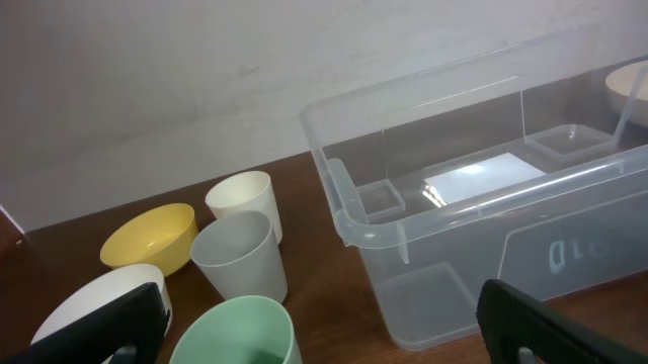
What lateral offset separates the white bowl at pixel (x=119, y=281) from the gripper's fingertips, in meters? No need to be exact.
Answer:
left 0.22 m
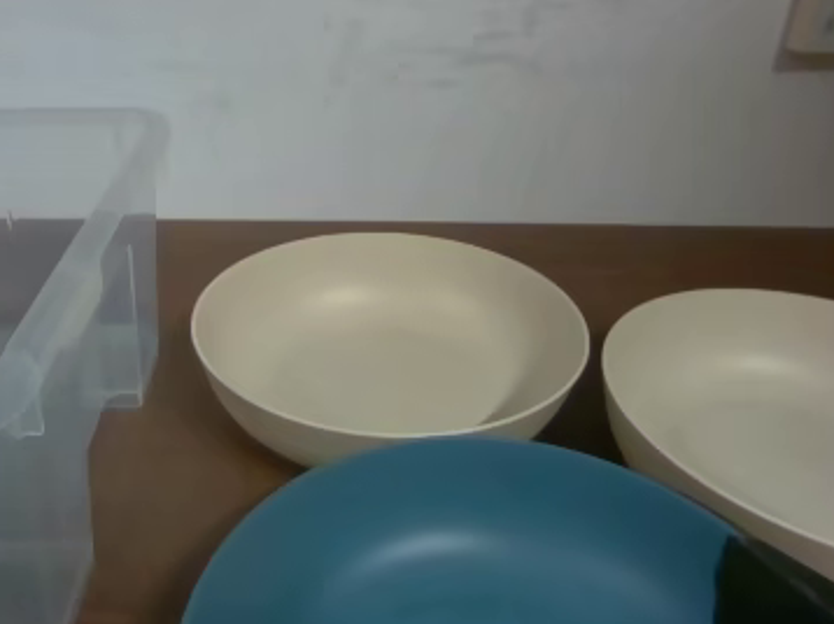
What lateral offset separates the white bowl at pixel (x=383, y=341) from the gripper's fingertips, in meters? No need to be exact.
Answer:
right 0.04 m
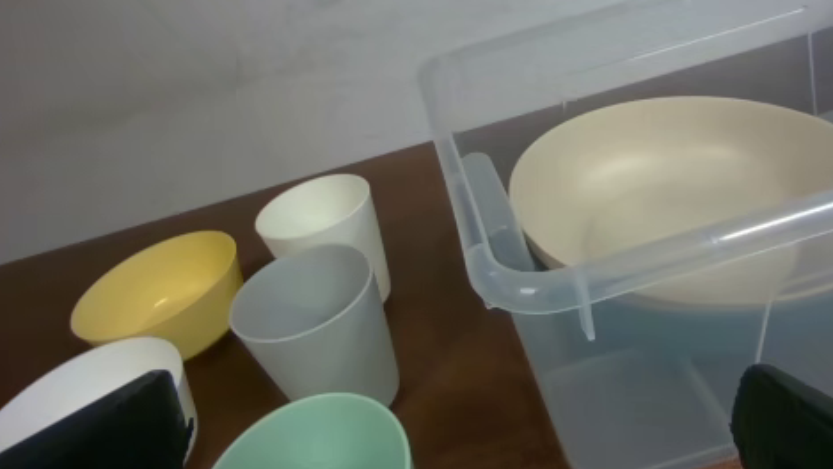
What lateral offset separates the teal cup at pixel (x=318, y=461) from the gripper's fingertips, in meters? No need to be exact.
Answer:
left 0.06 m
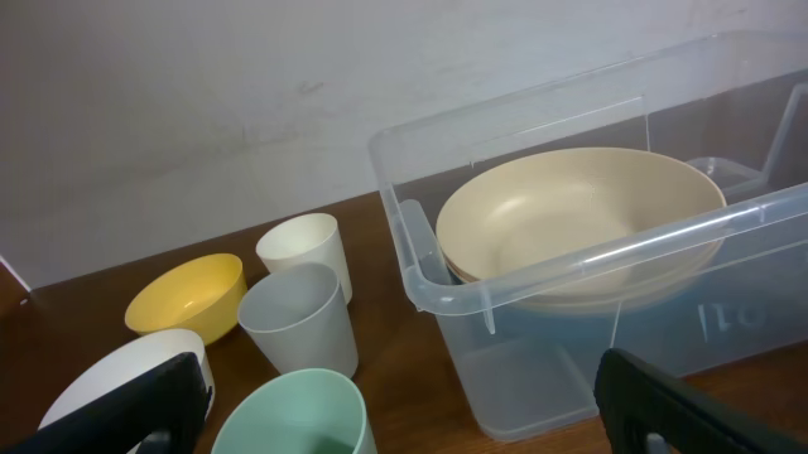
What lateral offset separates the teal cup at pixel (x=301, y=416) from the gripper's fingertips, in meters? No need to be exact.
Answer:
left 0.06 m
